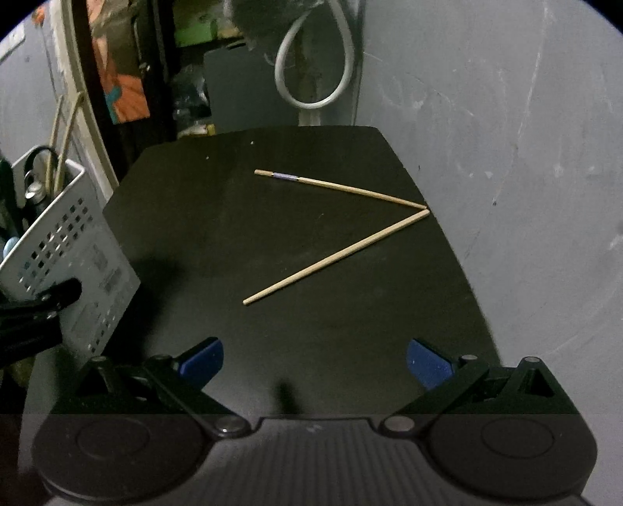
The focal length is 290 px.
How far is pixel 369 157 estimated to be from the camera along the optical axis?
0.44m

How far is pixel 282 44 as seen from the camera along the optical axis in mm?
479

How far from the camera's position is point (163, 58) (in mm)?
1183

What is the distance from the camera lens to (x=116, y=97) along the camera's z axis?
1199 mm

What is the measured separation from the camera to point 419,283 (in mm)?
276

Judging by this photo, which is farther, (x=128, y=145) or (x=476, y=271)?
(x=128, y=145)

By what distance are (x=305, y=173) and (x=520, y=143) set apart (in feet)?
0.98

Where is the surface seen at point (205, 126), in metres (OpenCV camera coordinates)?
(-0.659, -0.866, 1.478)

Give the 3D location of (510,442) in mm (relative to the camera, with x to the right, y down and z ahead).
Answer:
(40, 35, 41)

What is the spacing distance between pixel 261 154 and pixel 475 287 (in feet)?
1.23

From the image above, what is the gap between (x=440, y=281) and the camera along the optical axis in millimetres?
278

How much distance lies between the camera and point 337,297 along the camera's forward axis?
26.6cm

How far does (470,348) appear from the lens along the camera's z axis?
9.00 inches

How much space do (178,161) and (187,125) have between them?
4.343 ft

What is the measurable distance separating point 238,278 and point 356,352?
13.6 centimetres

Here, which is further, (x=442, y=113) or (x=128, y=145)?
(x=128, y=145)

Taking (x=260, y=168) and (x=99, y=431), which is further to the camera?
(x=260, y=168)

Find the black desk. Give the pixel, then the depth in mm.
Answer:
(312, 343), 238 mm
